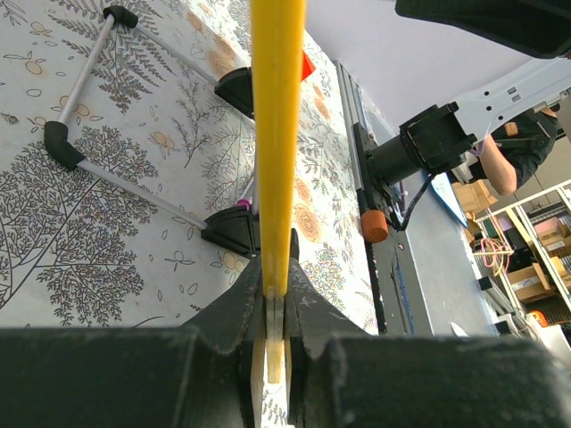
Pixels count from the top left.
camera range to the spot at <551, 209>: 3.97 metres
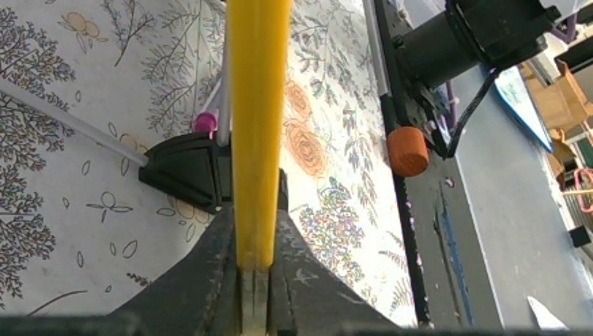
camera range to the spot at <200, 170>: 0.25 metres
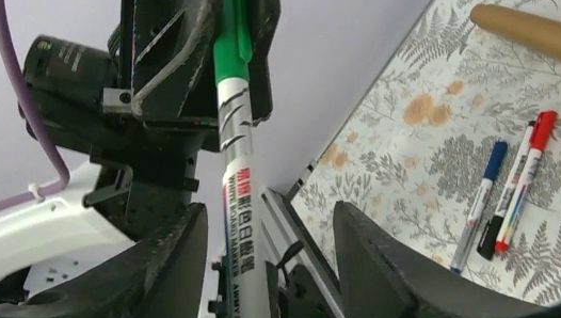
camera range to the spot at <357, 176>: 0.64 metres
